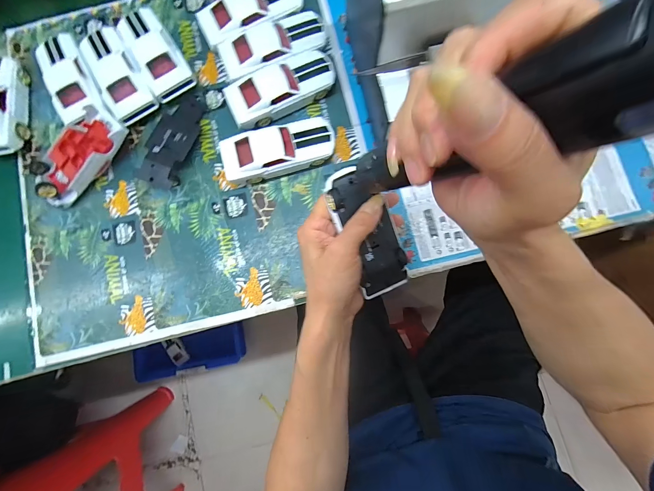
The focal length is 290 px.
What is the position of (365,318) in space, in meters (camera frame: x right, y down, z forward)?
(0.075, 0.142, 0.561)

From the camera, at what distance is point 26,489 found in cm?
62.7

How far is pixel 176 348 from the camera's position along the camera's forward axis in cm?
102.4

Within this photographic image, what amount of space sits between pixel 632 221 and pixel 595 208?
0.124 ft

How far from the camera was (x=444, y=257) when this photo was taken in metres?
0.328

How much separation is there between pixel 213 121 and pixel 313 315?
276 millimetres

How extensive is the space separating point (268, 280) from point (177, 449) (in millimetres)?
1042

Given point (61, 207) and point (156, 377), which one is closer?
point (61, 207)

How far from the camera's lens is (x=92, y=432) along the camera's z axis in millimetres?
832

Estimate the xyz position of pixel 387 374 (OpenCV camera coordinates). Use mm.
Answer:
(103, 218, 489)

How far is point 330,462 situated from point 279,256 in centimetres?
22.4

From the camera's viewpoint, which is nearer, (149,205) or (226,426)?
(149,205)

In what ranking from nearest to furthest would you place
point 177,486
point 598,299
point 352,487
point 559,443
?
1. point 598,299
2. point 352,487
3. point 559,443
4. point 177,486

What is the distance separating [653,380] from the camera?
21.8 cm

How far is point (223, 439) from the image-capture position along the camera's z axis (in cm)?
101.1

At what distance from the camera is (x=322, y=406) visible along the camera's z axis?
0.928ft

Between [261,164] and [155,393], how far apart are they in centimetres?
105.2

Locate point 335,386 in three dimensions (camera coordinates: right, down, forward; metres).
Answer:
(0.008, 0.141, 0.289)

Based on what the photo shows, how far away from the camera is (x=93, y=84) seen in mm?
344

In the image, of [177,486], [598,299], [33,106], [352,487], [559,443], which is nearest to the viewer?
[598,299]

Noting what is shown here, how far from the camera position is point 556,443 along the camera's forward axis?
1.402ft

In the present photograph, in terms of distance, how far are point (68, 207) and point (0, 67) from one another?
0.656ft

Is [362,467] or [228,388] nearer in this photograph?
[362,467]
